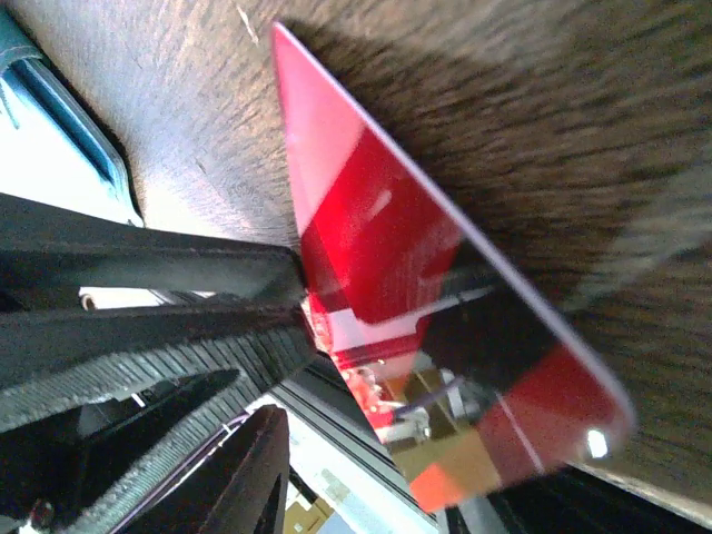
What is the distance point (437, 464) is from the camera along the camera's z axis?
0.254 feet

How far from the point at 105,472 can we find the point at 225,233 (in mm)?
67

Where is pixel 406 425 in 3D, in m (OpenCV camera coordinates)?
(0.010, 0.029, 0.080)

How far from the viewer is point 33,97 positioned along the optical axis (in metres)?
0.15

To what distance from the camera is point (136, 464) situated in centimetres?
8.7

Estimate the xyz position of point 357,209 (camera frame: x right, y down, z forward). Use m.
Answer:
(0.001, -0.008, 0.061)

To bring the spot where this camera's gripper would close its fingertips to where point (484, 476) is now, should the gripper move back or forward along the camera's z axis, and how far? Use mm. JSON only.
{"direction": "back", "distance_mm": 33}

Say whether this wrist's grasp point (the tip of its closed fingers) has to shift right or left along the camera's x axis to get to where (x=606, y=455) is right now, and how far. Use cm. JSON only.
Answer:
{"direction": "right", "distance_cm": 3.3}

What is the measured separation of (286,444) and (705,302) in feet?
0.22

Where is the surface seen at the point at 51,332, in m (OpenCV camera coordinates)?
(-0.047, 0.010, 0.067)

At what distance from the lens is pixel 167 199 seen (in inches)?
6.08

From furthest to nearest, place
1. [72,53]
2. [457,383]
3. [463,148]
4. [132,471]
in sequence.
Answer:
[72,53] → [132,471] → [457,383] → [463,148]

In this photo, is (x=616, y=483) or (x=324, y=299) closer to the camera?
(x=616, y=483)

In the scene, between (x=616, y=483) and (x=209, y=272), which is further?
(x=209, y=272)

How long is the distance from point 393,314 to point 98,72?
10.5 centimetres

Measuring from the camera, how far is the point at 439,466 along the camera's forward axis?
75 mm

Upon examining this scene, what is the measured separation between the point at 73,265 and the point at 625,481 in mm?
100

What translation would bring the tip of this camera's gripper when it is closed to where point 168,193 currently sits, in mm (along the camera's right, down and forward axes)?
(-65, -60, 53)

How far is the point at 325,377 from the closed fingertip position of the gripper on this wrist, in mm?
89

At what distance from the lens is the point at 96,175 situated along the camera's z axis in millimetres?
166

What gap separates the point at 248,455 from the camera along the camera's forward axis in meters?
0.07

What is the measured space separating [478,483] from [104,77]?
0.13 m

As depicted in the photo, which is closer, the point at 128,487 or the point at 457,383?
the point at 457,383

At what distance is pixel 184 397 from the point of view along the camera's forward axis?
0.09 meters

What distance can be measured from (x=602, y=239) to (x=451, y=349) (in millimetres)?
29

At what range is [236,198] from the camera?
0.330 ft

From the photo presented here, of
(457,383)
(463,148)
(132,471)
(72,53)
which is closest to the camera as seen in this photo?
(463,148)
